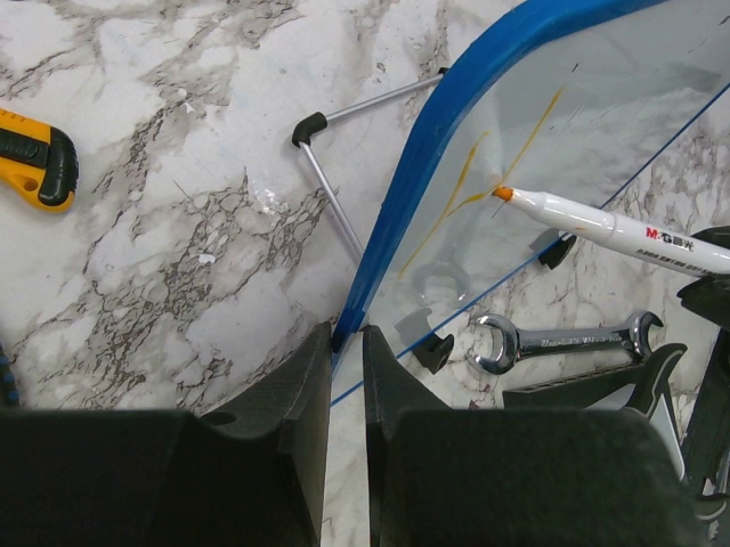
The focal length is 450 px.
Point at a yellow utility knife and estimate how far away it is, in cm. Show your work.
Position in the image: (39, 164)
Edges: (39, 122), (39, 207)
Size in the image = 207 - 122 = 85 px
Actual size ≈ 3.9 cm
Distance = focal length * actual size / size in the image = 450 * 3.9 / 85 = 20.6 cm
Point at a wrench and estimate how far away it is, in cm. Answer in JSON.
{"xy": [520, 344], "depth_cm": 32.1}
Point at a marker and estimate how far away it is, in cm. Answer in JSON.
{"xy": [622, 234], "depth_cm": 12.0}
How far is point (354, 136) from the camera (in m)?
0.29
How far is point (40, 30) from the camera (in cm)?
22.0
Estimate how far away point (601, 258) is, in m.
0.39
